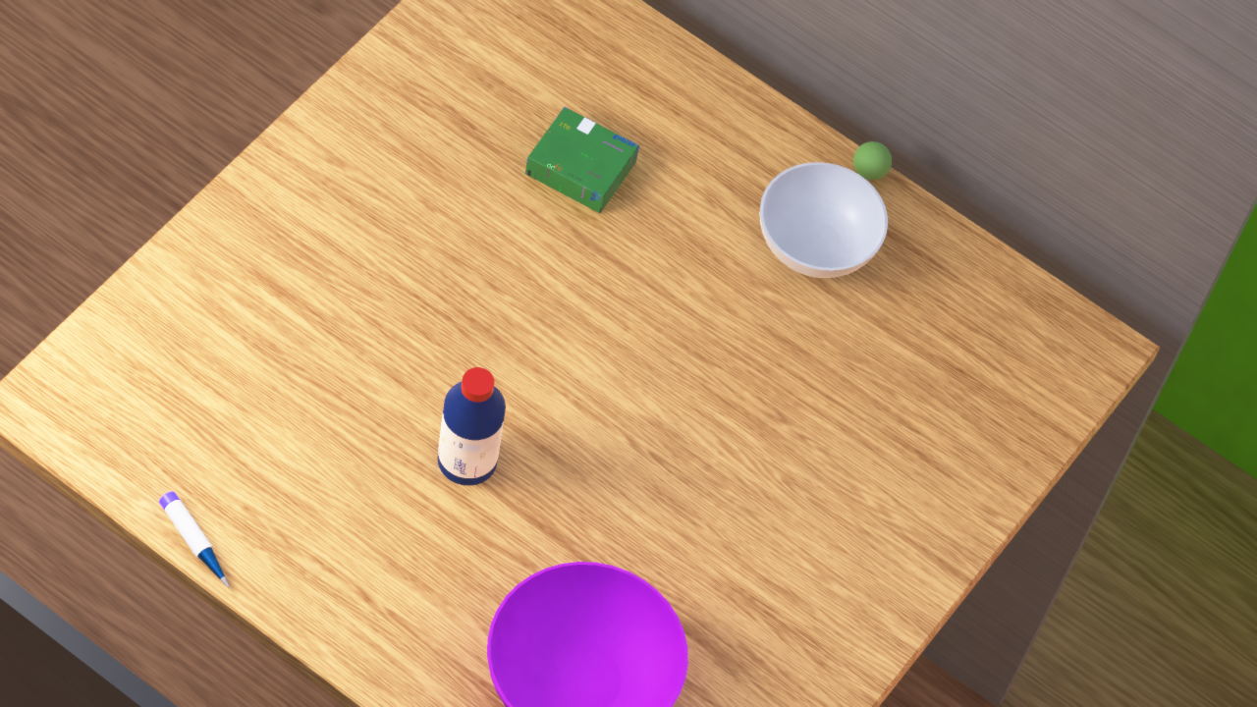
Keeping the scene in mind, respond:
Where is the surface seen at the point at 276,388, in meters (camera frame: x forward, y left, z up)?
(3.048, 0.342, -0.034)

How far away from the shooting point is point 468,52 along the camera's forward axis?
3.281 metres

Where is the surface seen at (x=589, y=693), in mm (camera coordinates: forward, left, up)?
(2913, 36, -316)

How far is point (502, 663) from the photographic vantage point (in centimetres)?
289.3

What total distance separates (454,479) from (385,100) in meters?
0.452

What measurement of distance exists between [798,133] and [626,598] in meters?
0.600

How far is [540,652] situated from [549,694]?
1.69 inches

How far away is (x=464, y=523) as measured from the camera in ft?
9.824

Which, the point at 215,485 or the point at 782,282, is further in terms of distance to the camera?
the point at 782,282

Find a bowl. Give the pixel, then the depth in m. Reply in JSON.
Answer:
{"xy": [823, 219], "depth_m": 3.216}

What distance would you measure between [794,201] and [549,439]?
379mm

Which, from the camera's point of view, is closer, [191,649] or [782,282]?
[782,282]

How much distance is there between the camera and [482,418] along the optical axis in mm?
2921

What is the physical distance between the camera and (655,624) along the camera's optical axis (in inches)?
115.13

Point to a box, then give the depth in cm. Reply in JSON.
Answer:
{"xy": [581, 159], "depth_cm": 318.8}

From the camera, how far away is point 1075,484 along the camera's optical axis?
355.0 centimetres

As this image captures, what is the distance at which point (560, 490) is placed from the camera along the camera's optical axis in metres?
3.024

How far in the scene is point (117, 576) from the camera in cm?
397.2
